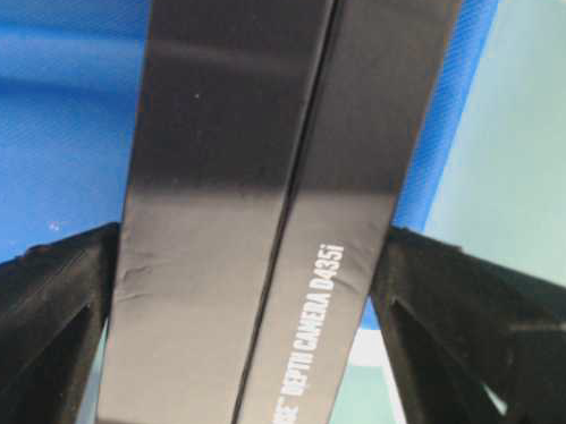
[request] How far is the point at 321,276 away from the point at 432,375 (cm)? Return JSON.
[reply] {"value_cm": 3.1}
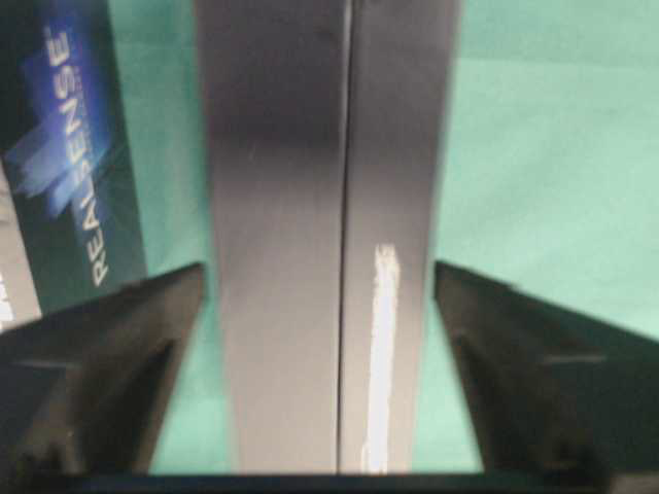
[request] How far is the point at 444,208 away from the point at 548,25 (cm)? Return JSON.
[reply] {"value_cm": 7.5}
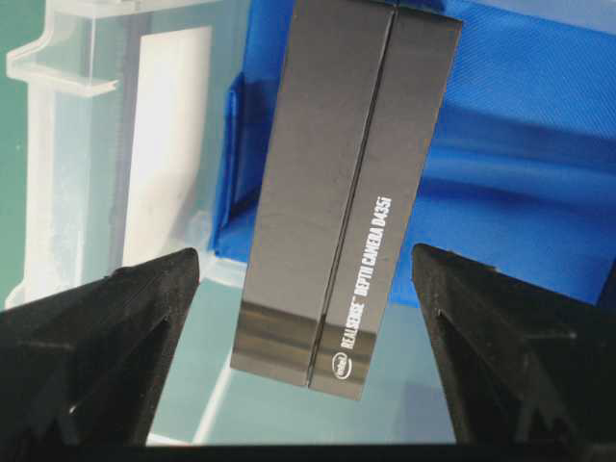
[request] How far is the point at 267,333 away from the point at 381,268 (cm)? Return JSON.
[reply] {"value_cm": 5.1}
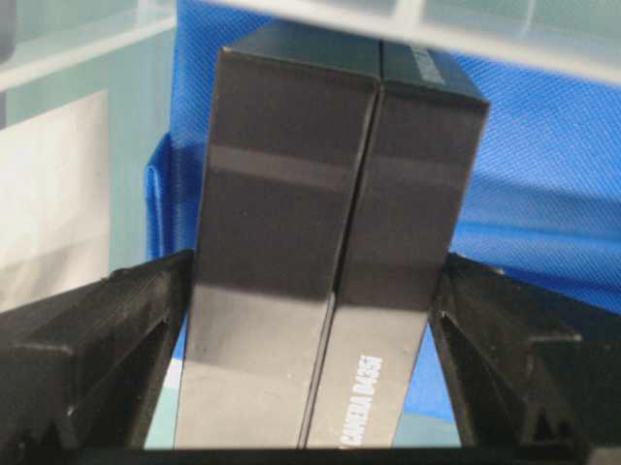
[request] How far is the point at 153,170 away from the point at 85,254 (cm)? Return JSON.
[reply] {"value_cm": 3.8}
